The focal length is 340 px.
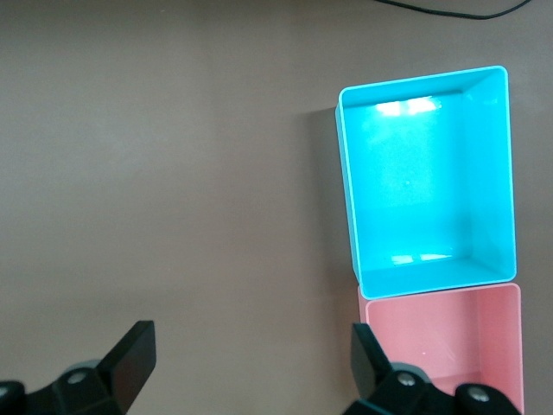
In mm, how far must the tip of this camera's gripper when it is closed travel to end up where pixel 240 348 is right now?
505

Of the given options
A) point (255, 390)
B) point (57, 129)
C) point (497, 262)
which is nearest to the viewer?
point (497, 262)

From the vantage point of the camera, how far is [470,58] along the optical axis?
549 mm

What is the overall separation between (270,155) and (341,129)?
13.7cm

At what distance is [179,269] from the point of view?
604 millimetres

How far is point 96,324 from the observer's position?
24.35 inches

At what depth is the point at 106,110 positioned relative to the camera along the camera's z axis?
0.57 metres

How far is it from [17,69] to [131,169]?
0.25m

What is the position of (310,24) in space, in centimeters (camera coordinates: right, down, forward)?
(5.2, -30.2, 54.5)

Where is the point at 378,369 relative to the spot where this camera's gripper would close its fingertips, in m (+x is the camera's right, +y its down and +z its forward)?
(0.045, -0.005, -0.050)

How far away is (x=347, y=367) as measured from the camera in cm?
62.5

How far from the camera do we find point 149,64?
1.824 feet

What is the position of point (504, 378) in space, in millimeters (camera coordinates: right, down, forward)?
(375, 282, 551)

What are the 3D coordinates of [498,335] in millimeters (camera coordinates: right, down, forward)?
(367, 212, 552)

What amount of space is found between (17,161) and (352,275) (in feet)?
2.05

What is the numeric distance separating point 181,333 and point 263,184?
0.32 metres

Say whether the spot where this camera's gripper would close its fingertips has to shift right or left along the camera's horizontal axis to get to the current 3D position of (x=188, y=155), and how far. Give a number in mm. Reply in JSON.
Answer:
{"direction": "left", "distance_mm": 144}

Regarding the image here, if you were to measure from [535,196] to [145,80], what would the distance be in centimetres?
70.0

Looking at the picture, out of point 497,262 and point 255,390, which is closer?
point 497,262

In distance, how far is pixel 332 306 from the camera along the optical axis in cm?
61.0

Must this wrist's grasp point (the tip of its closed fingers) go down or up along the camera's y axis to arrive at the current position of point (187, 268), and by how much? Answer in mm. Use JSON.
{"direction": "down", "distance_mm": 48}

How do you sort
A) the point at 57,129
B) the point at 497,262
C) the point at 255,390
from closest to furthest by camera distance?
1. the point at 497,262
2. the point at 57,129
3. the point at 255,390

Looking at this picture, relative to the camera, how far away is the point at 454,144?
22.41 inches

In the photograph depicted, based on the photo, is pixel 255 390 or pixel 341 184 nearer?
pixel 341 184

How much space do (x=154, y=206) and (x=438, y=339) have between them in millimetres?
565

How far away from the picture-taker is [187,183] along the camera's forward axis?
58.3cm
